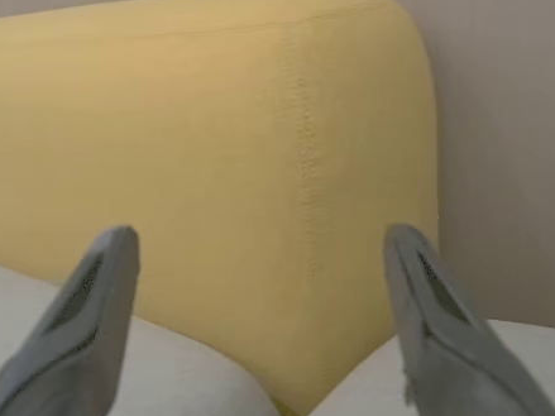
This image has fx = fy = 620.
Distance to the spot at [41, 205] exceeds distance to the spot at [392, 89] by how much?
19.1 cm.
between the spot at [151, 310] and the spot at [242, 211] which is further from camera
The spot at [151, 310].
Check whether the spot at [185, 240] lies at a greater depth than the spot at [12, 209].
No.
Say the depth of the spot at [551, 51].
72.3 cm.
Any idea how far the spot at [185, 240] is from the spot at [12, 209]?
37.1 cm.
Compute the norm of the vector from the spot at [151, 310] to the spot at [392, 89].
39.7 cm.
